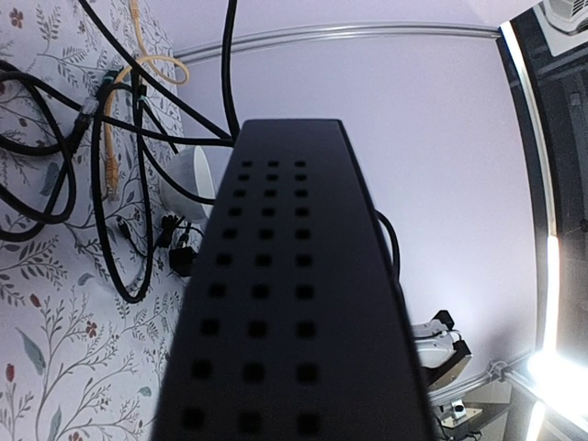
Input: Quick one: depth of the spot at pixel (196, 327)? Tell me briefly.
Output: 36 millimeters from the camera.
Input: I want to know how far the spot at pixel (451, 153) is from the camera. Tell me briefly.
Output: Roughly 734 millimeters from the viewpoint.
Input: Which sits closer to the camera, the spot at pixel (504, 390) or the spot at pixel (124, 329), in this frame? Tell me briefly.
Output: I'd say the spot at pixel (124, 329).
